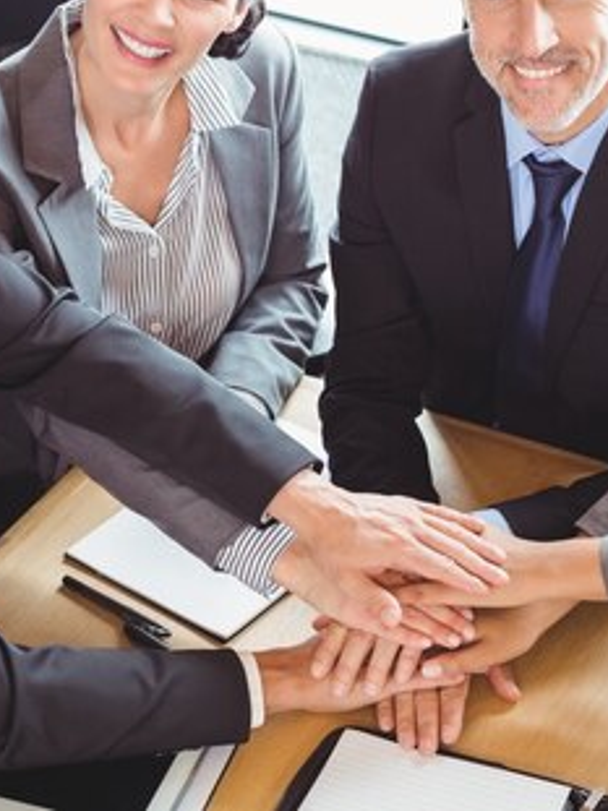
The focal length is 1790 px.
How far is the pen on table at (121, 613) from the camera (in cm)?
187.6
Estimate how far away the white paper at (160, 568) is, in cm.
194.5
